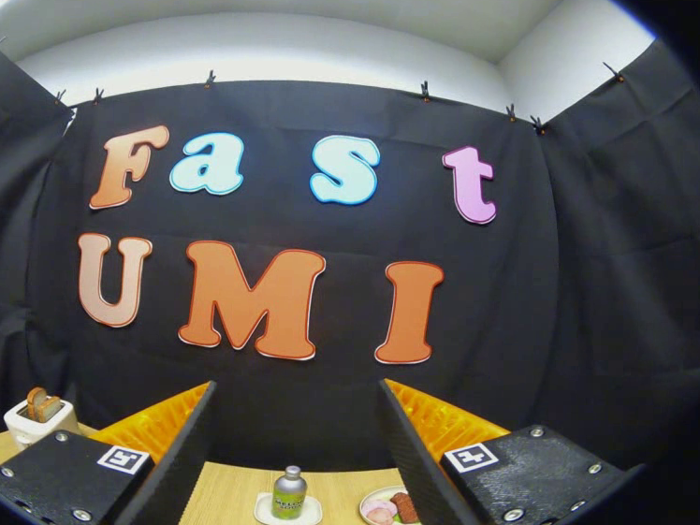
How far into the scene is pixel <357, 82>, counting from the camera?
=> 997 mm
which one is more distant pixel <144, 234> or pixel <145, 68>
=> pixel <145, 68>
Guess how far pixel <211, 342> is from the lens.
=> 705 mm
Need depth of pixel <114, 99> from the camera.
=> 793 mm
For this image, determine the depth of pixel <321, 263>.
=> 764 mm
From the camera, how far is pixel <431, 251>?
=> 807 mm
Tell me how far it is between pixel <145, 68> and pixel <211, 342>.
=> 1351 mm
